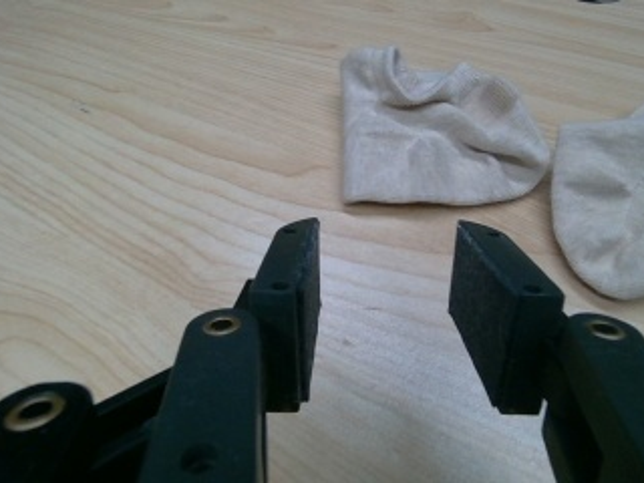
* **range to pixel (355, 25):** 28.1 centimetres
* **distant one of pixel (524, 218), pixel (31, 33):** pixel (31, 33)
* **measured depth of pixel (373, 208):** 18.4 centimetres
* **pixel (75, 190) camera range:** 20.4 centimetres
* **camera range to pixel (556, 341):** 7.1 centimetres
